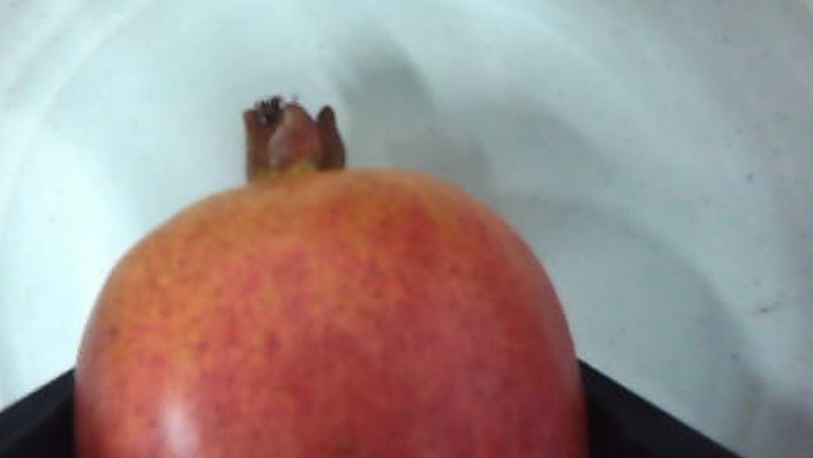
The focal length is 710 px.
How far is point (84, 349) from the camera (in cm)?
9.8
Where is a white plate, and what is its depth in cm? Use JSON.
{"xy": [529, 19], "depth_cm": 14.1}
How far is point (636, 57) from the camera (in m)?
0.138
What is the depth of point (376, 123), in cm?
14.8
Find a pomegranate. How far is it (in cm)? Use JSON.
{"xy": [330, 401], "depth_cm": 7.9}
